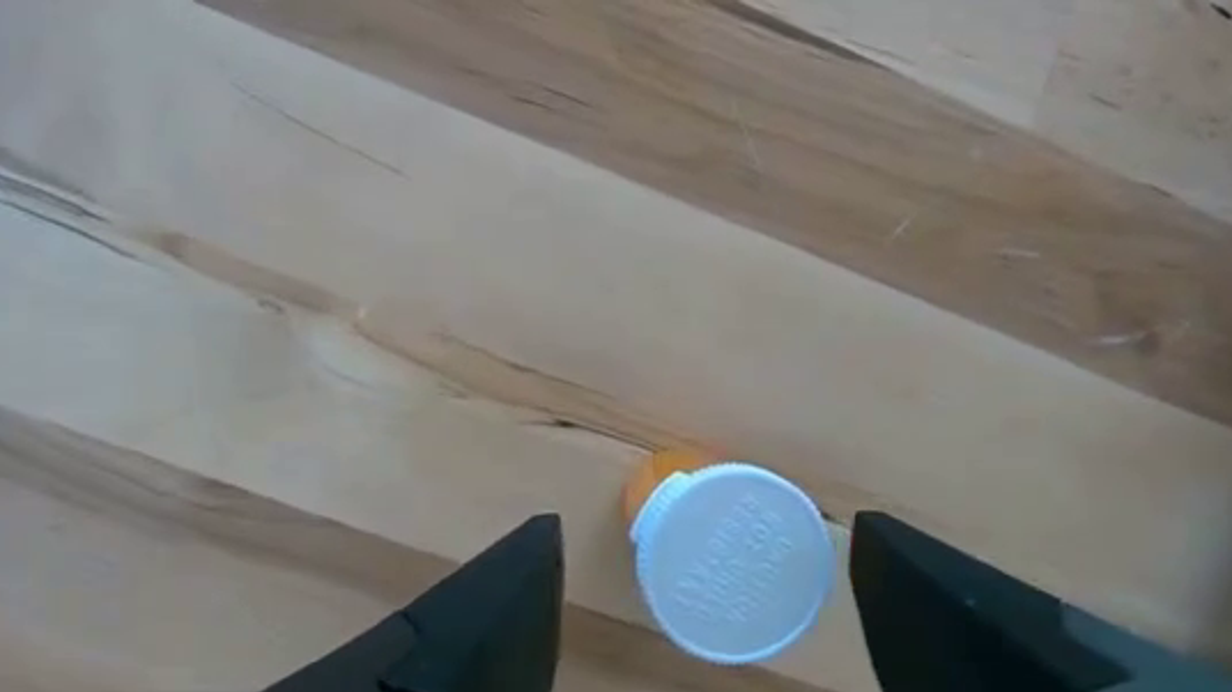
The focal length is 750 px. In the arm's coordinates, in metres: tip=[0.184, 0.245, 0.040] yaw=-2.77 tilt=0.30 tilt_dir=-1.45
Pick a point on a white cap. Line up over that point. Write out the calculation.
White cap: pixel (729, 532)
Where the gripper would land: (721, 540)
Gap right in the image ≈ -0.001 m
Gap up in the image ≈ 0.004 m
Image right, in the arm's axes = (cos(yaw), sin(yaw)) = (cos(-2.77), sin(-2.77)) = (-0.932, -0.363)
Image up, in the arm's axes = (-sin(yaw), cos(yaw)) = (0.363, -0.932)
Move = gap right × image right + gap up × image up = -0.001 × (-0.932, -0.363) + 0.004 × (0.363, -0.932) = (0.002, -0.003) m
Goal = tip + move = (0.184, 0.245) + (0.002, -0.003) = (0.186, 0.242) m
Distance to move = √(0.002² + (-0.003)²) = 0.004 m
Lined up already (within 0.02 m)? 0.004 < 0.02, so yes
